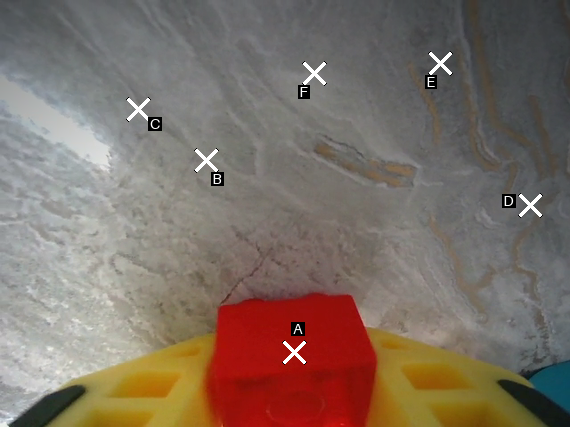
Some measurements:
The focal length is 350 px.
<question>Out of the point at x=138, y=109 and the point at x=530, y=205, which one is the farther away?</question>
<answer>point at x=530, y=205</answer>
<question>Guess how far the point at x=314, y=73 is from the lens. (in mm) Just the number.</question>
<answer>62</answer>
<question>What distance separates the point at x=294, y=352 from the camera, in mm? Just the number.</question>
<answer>72</answer>
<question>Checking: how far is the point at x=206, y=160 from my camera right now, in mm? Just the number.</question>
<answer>67</answer>
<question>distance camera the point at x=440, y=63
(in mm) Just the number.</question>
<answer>64</answer>
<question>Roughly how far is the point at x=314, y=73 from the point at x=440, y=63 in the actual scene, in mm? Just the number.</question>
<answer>24</answer>
